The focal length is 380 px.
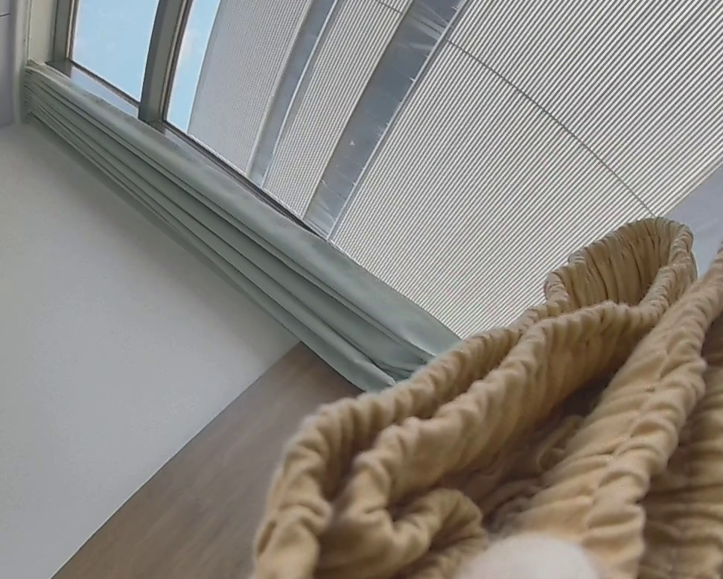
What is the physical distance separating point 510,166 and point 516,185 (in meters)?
0.051

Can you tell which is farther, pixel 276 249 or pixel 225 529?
pixel 276 249

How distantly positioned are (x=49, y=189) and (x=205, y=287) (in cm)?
92.3

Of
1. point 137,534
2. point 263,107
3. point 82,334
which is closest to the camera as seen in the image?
point 137,534

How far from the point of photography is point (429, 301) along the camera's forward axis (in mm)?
1223

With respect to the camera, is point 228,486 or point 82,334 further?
point 82,334

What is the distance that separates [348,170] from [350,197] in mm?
85

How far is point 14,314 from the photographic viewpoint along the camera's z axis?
101.3cm

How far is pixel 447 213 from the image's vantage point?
3.614ft

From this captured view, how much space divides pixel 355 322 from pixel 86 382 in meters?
0.850

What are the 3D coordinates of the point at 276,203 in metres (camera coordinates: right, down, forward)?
(-0.294, -0.309, 1.370)

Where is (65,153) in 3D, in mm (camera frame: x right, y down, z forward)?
(-1452, -775, 1675)

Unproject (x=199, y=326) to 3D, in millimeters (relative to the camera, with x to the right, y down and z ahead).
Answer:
(-556, 107, 1273)

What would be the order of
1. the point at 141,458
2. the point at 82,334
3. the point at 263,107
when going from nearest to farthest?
the point at 141,458 < the point at 82,334 < the point at 263,107

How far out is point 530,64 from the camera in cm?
86.2

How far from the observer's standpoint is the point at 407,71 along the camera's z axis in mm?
1012

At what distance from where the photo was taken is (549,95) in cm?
86.7

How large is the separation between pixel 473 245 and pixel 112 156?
143.3 cm

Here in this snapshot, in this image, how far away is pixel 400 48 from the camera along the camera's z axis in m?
0.997

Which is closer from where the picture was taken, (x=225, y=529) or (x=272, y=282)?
(x=225, y=529)

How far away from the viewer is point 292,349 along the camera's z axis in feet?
4.343

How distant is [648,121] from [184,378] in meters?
1.423

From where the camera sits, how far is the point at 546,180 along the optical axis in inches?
37.05
